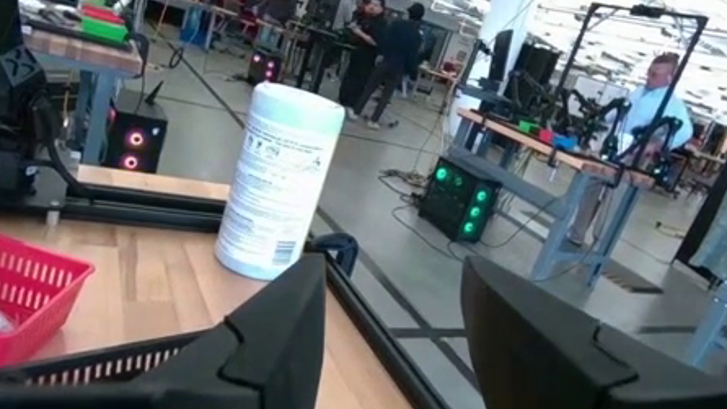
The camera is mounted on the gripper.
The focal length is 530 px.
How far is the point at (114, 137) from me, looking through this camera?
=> approximately 226.6 cm
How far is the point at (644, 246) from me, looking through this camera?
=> approximately 456.0 cm
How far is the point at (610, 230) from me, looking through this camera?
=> approximately 350.0 cm
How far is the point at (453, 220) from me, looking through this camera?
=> approximately 366.3 cm
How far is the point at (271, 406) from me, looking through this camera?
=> approximately 6.2 cm
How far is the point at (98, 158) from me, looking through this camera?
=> approximately 216.9 cm
